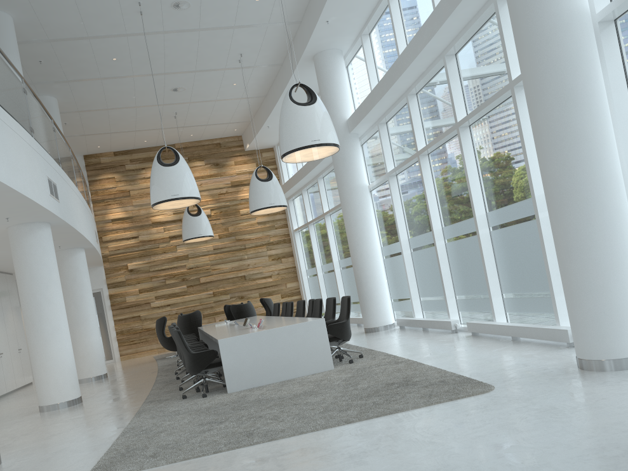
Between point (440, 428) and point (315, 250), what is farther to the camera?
point (315, 250)

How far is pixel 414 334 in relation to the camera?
33.5ft

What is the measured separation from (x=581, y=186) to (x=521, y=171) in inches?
96.2

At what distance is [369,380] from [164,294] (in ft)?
42.8

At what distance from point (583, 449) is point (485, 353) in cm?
373

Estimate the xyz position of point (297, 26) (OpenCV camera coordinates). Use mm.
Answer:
(-351, -4429, 12326)

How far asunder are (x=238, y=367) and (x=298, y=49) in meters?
7.85

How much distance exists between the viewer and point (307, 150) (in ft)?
26.2

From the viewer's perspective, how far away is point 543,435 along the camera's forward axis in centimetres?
350

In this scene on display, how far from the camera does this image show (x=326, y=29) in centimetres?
1146

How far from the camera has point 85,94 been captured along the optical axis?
1367 cm

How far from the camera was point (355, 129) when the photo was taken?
12.1 meters

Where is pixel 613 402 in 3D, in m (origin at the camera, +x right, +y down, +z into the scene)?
(2.13, 1.19, 3.94)

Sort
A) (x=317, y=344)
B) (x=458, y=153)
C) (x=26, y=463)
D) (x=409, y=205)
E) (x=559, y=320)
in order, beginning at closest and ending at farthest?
(x=26, y=463) → (x=559, y=320) → (x=317, y=344) → (x=458, y=153) → (x=409, y=205)

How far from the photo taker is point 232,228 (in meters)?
19.0

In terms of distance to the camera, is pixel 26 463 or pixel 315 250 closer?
pixel 26 463

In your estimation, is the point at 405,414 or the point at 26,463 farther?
the point at 26,463

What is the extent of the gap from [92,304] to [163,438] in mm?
8561

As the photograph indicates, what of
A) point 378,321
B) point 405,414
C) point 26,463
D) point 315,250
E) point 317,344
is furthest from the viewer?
point 315,250

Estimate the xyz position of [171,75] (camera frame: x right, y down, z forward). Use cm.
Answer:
(-334, -375, 1354)

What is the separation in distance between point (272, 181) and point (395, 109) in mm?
3320

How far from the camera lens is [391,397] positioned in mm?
5355

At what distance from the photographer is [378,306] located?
11921 mm
